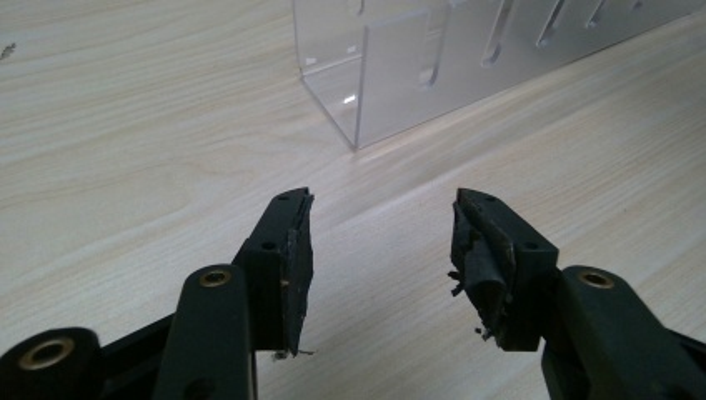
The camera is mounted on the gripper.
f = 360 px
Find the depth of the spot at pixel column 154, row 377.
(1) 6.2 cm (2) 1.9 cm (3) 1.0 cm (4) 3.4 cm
1

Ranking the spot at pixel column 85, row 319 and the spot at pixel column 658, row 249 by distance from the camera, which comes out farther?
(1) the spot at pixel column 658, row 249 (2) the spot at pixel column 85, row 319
1

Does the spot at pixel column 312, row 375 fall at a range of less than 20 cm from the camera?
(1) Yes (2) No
1

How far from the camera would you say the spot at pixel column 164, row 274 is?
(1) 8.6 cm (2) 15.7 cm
2

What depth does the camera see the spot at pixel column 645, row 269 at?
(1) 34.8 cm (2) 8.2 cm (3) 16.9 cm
3

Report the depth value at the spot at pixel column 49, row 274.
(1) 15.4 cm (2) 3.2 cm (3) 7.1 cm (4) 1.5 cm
1

